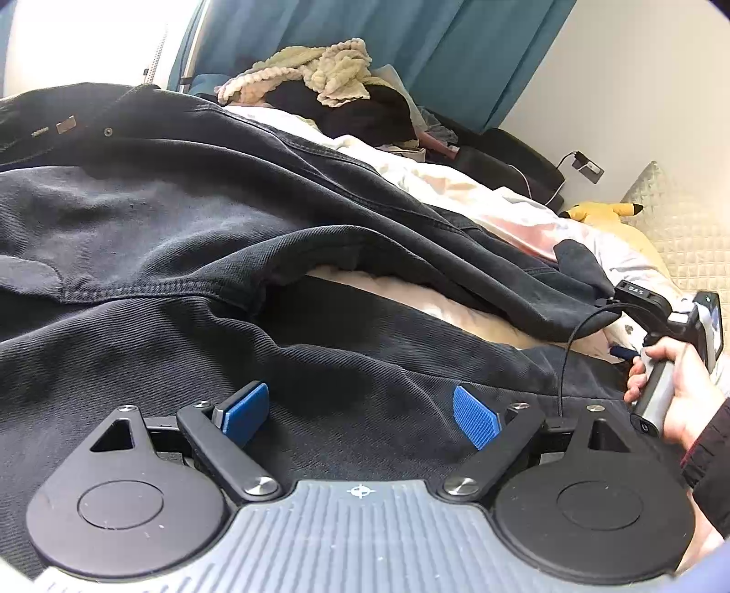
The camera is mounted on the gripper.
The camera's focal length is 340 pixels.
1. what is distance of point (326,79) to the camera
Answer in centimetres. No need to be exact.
100 centimetres
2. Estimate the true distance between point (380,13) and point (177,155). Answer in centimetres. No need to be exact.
145 centimetres
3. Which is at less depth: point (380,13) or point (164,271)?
Point (164,271)
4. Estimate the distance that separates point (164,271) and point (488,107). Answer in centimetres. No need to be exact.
205 centimetres
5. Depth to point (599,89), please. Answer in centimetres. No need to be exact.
114 centimetres
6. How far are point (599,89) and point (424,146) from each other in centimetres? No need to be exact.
104 centimetres
